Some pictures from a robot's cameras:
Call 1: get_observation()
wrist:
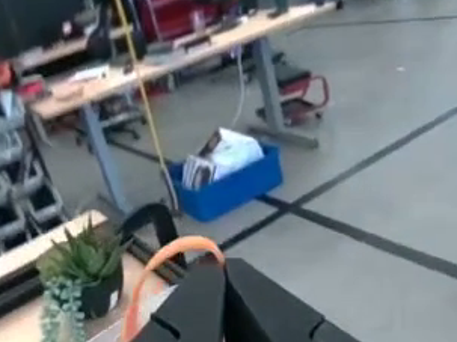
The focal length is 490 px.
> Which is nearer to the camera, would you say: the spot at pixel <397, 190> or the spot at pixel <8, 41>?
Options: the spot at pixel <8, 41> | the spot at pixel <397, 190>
the spot at pixel <397, 190>
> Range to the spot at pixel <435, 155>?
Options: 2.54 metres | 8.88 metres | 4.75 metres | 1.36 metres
2.54 metres
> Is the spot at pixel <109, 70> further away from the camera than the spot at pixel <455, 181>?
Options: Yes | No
Yes
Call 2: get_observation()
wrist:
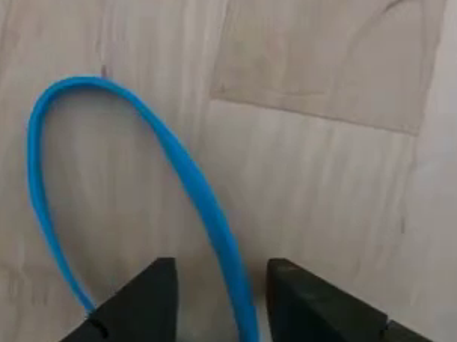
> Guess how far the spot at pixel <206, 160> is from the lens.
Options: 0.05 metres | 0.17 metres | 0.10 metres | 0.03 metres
0.10 metres
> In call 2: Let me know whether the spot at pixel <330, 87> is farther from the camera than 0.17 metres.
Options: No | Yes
No
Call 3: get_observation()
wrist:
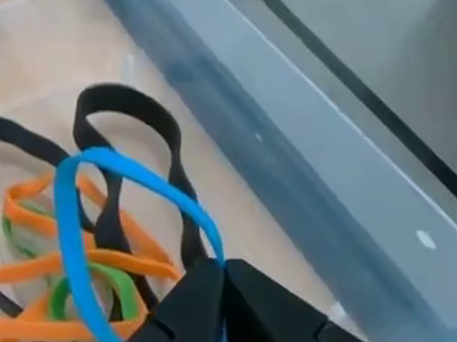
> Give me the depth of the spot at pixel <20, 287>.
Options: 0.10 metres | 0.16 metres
0.16 metres
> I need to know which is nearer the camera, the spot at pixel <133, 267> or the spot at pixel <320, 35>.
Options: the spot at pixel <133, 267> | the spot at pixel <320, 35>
the spot at pixel <133, 267>
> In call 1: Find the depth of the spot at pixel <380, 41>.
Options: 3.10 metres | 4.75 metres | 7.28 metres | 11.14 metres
4.75 metres
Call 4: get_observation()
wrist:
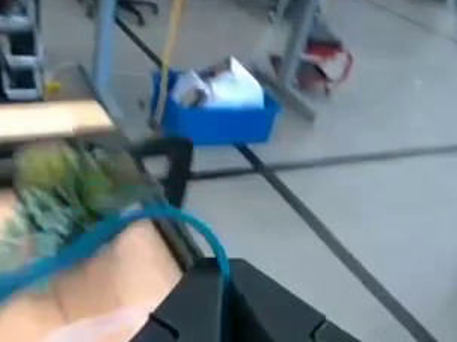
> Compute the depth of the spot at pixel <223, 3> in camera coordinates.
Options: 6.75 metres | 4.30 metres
4.30 metres
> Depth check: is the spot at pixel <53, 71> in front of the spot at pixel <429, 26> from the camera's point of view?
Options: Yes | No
Yes
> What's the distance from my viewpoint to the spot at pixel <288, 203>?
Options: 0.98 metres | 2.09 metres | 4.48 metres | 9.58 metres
2.09 metres
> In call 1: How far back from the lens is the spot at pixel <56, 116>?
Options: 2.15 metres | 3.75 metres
2.15 metres
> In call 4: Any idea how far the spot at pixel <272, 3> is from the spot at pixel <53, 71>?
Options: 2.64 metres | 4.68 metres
2.64 metres
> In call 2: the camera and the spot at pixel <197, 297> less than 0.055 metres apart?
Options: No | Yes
No
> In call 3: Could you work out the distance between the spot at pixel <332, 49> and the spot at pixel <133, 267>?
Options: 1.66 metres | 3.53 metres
1.66 metres
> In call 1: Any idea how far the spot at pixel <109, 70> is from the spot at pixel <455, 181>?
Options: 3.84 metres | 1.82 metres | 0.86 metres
1.82 metres
